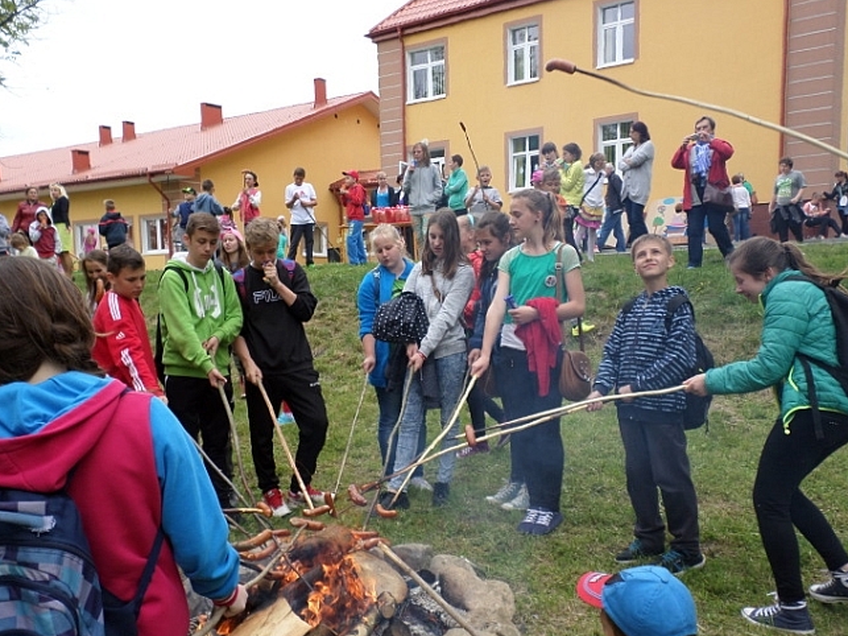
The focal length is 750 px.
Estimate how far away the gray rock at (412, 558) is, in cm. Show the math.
Opposite edges: (390, 547), (432, 547)
Physical size: about 22.9 cm
Apparent size = 432 - 390 = 42 px
Distance = focal length * physical size / apparent size = 750 * 22.9 / 42 = 408.9 cm
